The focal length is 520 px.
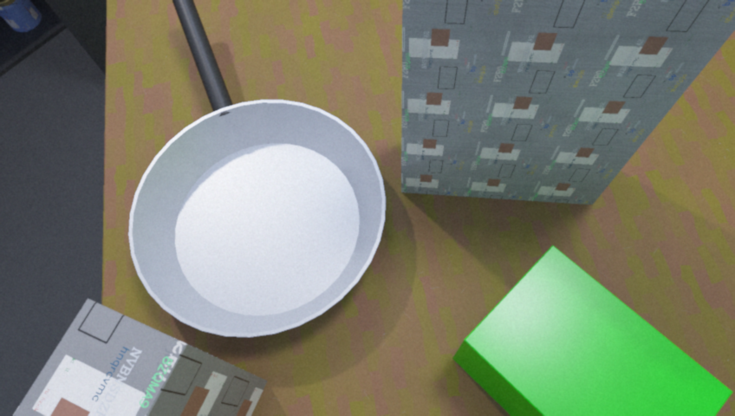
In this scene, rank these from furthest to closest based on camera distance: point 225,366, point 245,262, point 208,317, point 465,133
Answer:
point 245,262 > point 208,317 > point 465,133 > point 225,366

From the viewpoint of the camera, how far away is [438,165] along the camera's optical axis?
474 millimetres

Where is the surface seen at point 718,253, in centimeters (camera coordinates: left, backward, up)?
(-32.9, -48.8, -4.3)

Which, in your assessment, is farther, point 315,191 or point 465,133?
point 315,191

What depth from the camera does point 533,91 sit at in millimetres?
363

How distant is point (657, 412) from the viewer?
1.153ft

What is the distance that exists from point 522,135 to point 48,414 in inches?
14.35

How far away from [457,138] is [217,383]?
259mm

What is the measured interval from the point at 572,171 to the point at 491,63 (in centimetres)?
16.5

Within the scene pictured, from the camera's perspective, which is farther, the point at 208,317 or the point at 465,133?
the point at 208,317

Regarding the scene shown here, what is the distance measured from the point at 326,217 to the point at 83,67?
1.26 meters

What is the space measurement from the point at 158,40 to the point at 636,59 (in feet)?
1.76

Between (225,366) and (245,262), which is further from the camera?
(245,262)

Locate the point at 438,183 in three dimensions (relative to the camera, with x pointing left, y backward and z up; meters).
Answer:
(-0.068, -0.505, 0.024)

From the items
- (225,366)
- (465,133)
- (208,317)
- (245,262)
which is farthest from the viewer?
(245,262)

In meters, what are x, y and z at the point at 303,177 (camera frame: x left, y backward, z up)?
(0.066, -0.542, 0.032)

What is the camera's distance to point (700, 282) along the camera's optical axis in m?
0.48

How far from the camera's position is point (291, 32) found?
62.8 cm

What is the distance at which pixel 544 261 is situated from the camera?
398mm

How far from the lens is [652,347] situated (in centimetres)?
36.8

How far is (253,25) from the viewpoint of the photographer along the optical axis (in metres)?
0.64

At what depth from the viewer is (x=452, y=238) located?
0.51 meters

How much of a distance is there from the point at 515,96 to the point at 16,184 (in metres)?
1.36
